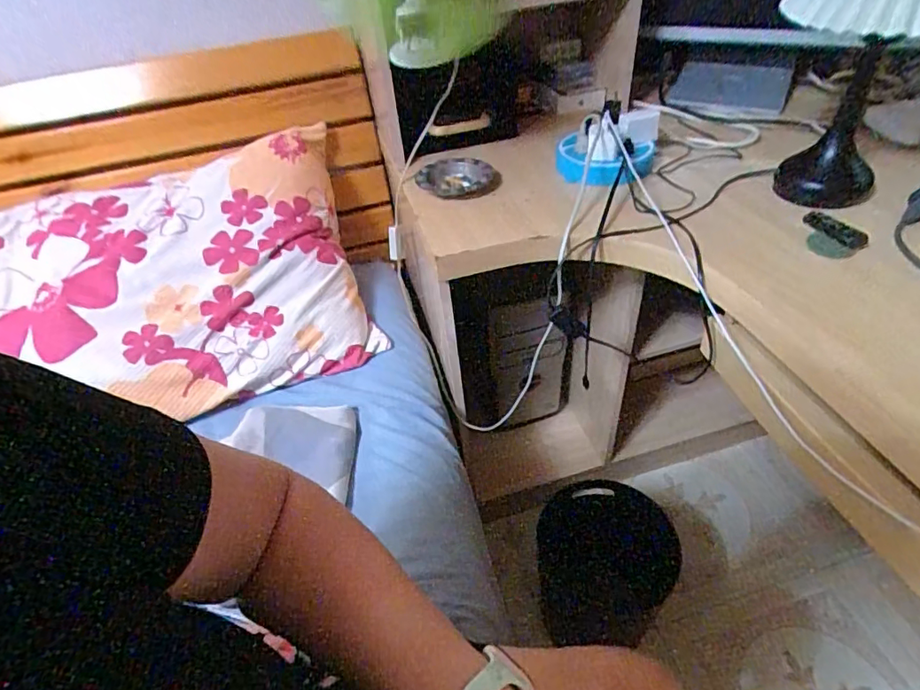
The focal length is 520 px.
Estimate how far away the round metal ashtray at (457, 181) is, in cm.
81.3
